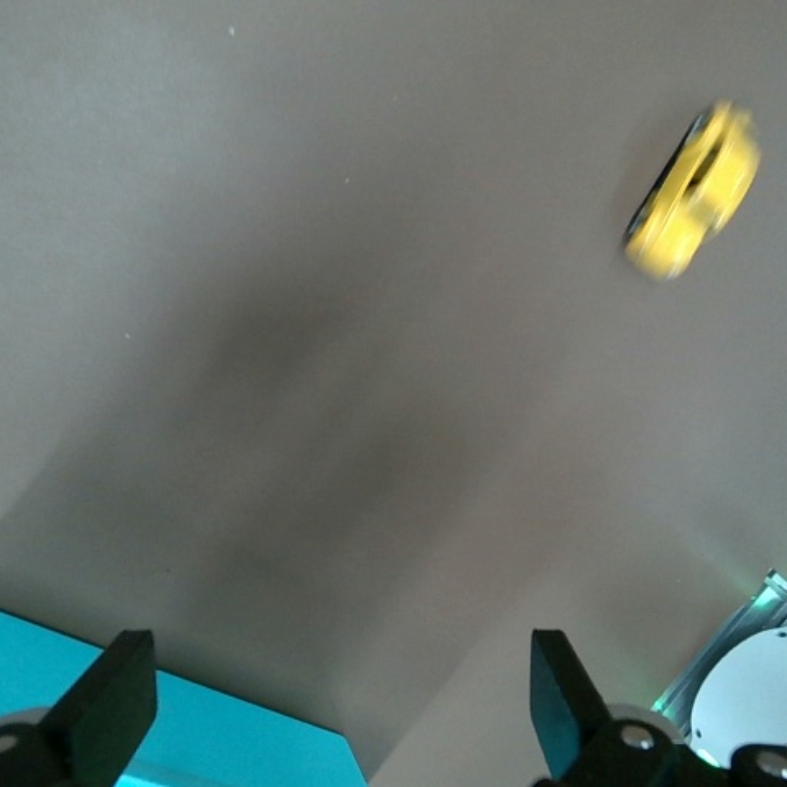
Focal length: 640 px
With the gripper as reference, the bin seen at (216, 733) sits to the left.
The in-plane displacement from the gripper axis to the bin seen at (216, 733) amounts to 0.095 m left and 0.165 m down.
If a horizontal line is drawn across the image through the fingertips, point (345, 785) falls below it.
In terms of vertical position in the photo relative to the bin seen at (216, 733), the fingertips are further up.
